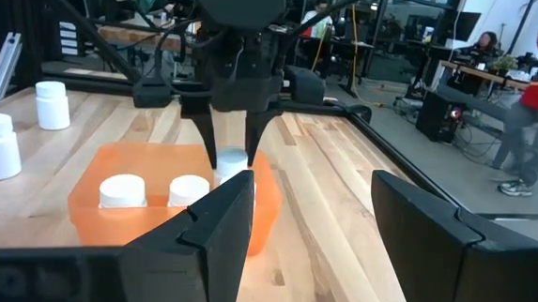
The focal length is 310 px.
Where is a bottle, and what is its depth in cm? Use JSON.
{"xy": [52, 98], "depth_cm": 47.1}
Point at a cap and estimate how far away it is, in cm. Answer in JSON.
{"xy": [122, 187], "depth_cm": 26.7}
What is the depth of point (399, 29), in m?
4.195
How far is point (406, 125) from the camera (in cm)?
388.7
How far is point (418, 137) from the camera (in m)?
3.537
